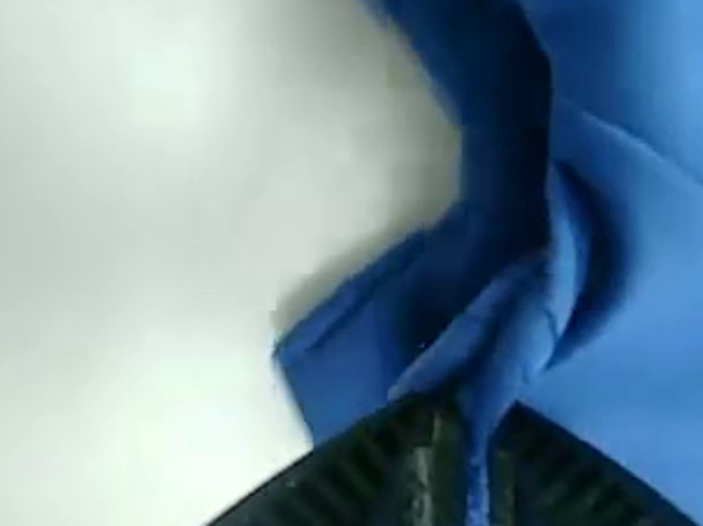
Which object, point column 564, row 494 or point column 47, row 198, has more distance to the camera? Point column 47, row 198.
Okay, how far behind point column 583, row 263 does point column 89, row 453 sit? About 2.7 cm.
I need to know if point column 184, row 334 is closer than 20 cm to the camera. Yes.
what depth is point column 10, row 397 at About 17.5 cm.
How distant is point column 295, row 374 from point column 89, row 453? About 3.7 cm.
What depth would a depth sensor at the camera report for point column 295, row 374? About 16.7 cm.
